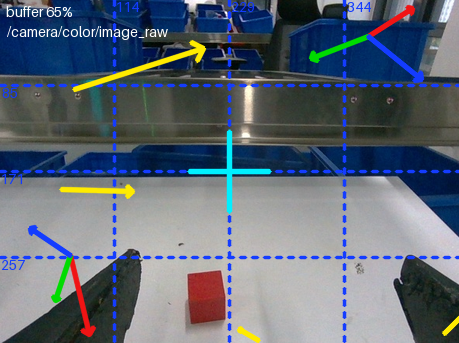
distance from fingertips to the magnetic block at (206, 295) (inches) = 8.2
